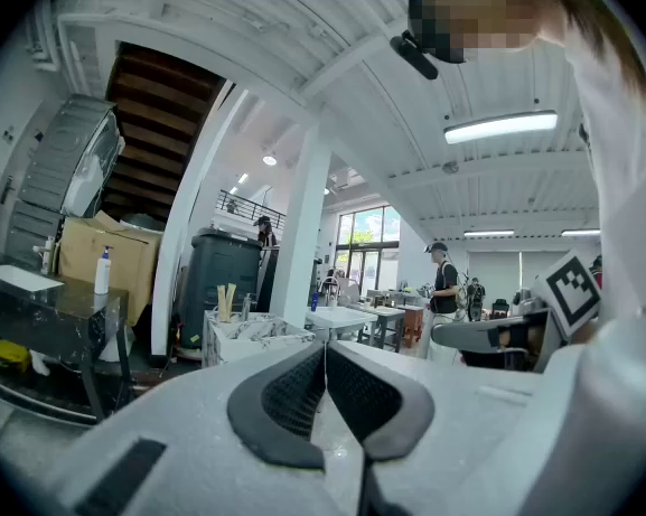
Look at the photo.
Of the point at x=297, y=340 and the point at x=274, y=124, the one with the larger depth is the point at x=274, y=124.
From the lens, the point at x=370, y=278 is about 6.0 m away.
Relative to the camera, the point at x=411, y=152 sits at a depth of 2.0 m.
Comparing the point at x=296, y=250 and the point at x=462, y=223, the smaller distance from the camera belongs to the point at x=296, y=250.
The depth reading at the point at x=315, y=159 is 1.4 m.
